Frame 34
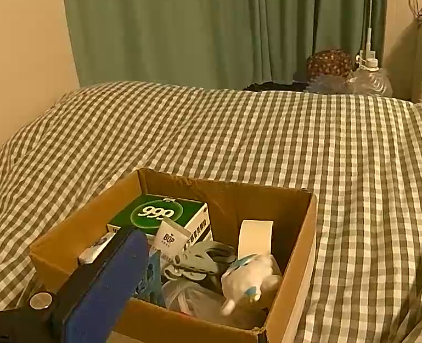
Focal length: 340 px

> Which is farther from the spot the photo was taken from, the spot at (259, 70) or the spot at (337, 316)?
The spot at (259, 70).
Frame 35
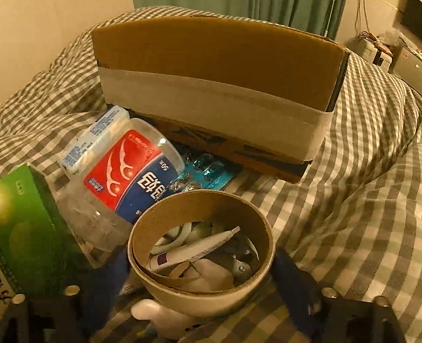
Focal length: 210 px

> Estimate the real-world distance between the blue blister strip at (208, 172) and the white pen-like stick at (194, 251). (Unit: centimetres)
7.5 cm.
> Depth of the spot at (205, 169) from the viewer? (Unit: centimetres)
17.8 cm.
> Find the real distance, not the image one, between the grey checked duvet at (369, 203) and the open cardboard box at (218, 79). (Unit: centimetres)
14.2 cm.
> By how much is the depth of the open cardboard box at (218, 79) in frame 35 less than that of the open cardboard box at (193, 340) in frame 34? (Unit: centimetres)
7.1 cm.
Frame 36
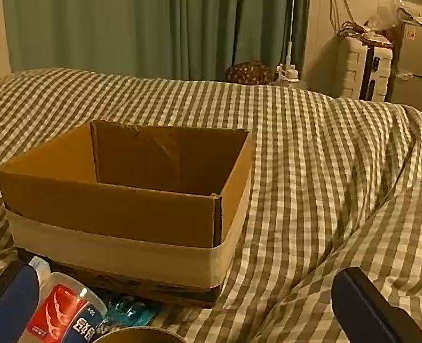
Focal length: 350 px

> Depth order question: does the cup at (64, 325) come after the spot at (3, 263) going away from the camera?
No.
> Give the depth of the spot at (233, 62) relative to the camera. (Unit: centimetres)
244.0 cm.
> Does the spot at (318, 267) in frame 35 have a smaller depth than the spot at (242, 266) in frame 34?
Yes.
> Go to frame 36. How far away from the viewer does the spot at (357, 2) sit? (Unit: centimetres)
193.8 cm.
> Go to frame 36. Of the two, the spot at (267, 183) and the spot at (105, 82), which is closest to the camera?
The spot at (267, 183).
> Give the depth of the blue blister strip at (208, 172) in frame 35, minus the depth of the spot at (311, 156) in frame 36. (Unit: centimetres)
-38.6 cm.
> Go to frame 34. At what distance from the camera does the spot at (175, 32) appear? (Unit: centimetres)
135.3 cm.
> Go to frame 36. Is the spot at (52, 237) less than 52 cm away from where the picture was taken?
Yes.
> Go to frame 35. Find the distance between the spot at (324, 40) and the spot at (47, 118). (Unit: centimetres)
30.7 cm.
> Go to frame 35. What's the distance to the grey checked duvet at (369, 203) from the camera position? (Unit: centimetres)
12.2 cm.
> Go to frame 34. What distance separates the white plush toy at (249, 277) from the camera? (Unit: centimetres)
24.3 cm.
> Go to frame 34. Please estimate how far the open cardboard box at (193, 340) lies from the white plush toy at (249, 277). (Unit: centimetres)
6.7 cm.
